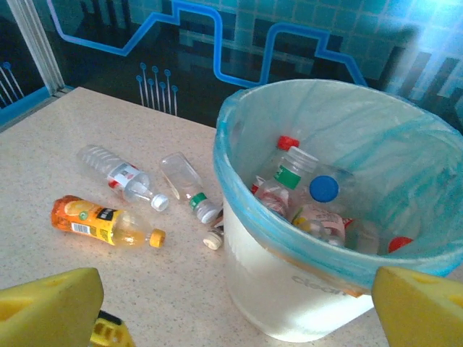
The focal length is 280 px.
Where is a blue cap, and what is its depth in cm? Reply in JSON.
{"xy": [323, 188], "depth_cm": 31.3}
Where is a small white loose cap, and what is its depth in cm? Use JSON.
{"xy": [212, 241], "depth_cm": 50.3}
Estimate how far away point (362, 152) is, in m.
0.414
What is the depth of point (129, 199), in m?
0.558
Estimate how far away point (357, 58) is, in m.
0.534
